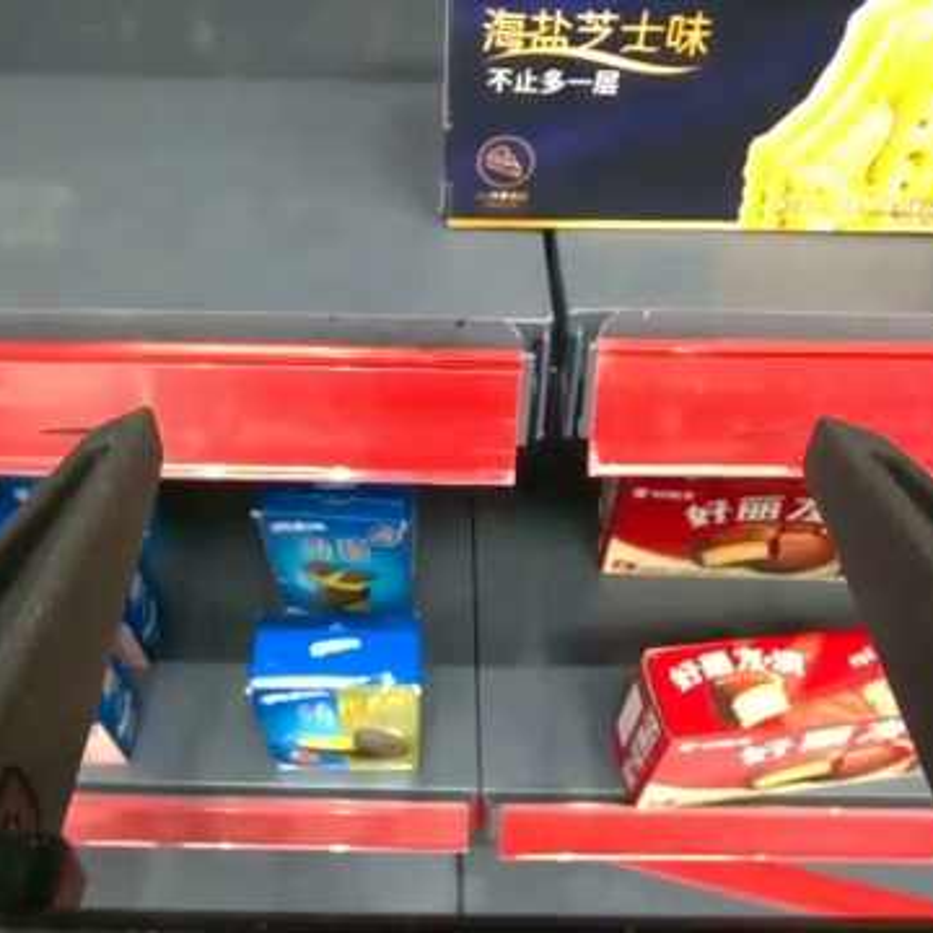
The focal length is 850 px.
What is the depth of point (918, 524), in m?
0.098
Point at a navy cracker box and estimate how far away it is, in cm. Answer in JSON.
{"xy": [719, 115], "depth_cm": 23.2}
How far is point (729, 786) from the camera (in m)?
0.534
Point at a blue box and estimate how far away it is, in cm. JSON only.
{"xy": [338, 662], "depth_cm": 48.5}
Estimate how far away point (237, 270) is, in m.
0.248
